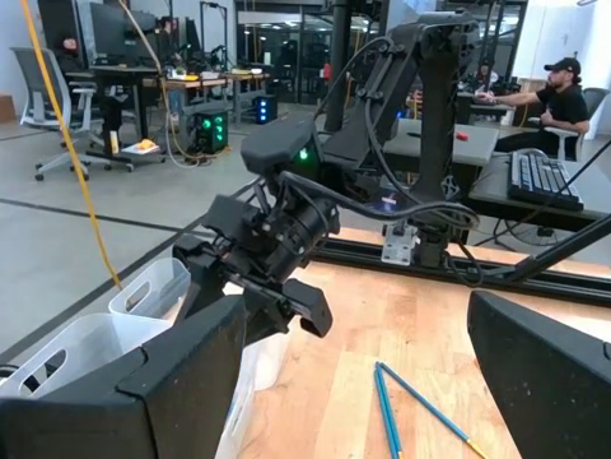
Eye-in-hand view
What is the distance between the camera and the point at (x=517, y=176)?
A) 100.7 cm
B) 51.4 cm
A
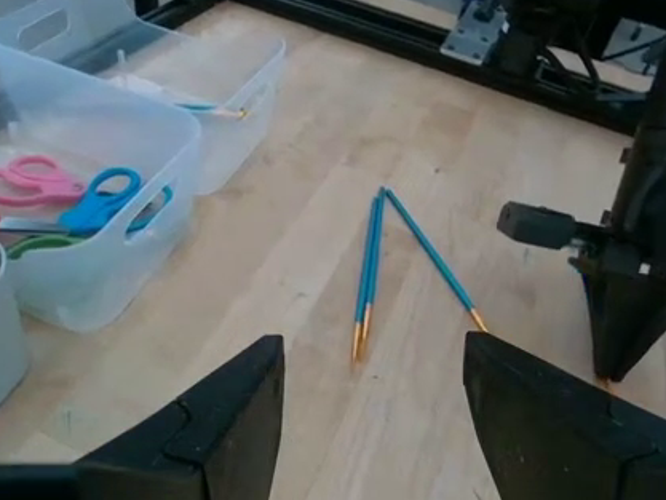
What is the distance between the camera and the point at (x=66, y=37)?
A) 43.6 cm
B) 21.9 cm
A
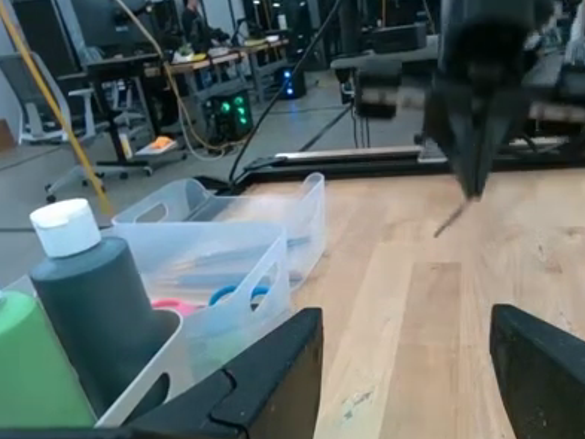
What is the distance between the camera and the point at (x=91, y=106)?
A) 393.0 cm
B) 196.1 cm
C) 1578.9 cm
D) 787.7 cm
A
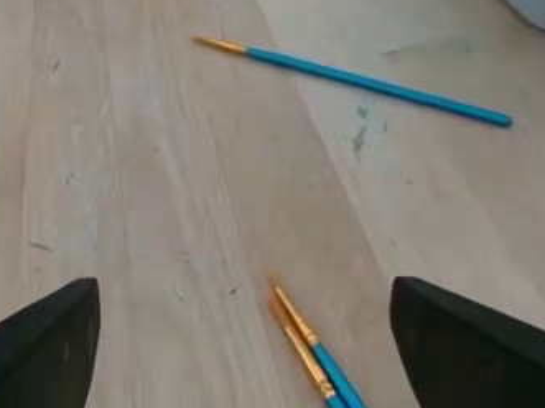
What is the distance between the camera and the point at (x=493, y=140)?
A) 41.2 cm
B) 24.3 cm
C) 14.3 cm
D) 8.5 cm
B
